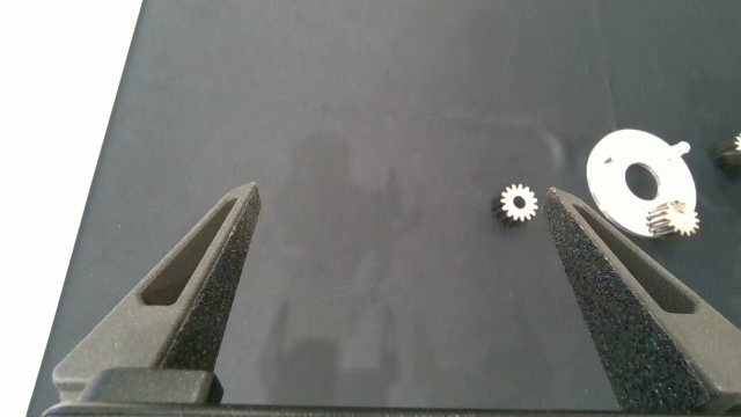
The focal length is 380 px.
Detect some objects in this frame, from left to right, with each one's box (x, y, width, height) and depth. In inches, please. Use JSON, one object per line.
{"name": "small white gear", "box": [492, 184, 46, 38], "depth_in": 16.3}
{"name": "small white gear", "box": [647, 200, 52, 36], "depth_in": 16.4}

